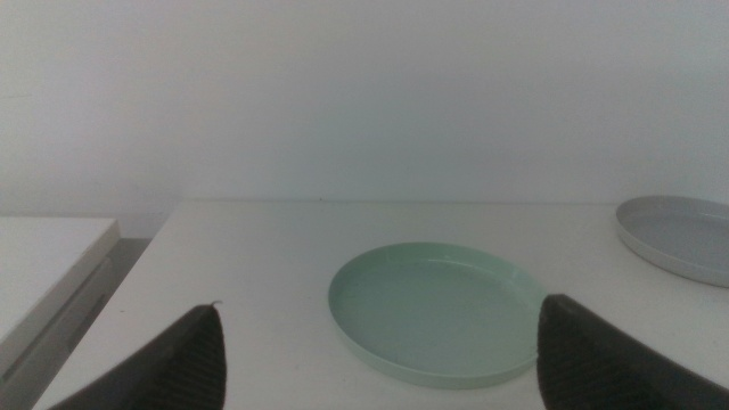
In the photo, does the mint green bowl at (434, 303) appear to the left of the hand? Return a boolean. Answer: False
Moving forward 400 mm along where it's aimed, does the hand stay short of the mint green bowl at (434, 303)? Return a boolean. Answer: False
